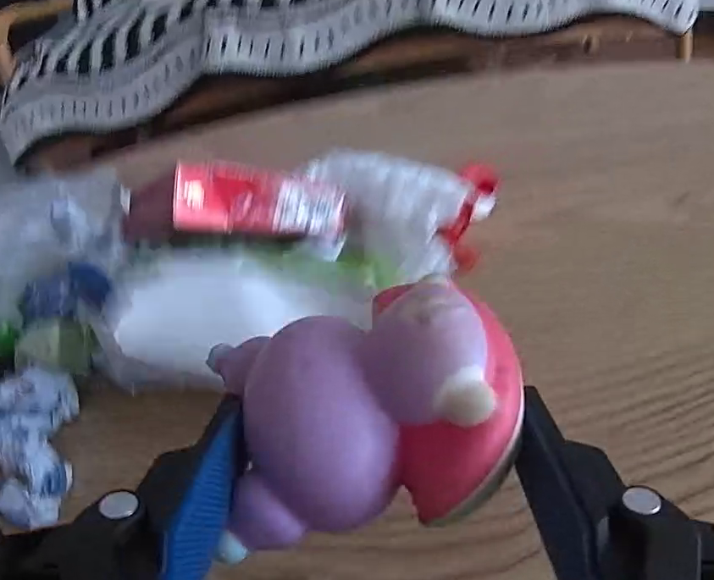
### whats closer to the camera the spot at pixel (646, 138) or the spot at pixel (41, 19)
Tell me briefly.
Pretty sure it's the spot at pixel (646, 138).

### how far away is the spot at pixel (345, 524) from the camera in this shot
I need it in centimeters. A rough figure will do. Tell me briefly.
The camera is 10 cm from the spot at pixel (345, 524).

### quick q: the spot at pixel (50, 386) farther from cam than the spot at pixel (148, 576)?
yep

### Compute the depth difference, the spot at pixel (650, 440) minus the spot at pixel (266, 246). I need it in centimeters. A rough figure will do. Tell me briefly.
Estimated -7 cm.

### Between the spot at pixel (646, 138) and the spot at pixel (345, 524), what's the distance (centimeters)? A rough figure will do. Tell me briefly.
Approximately 29 cm.

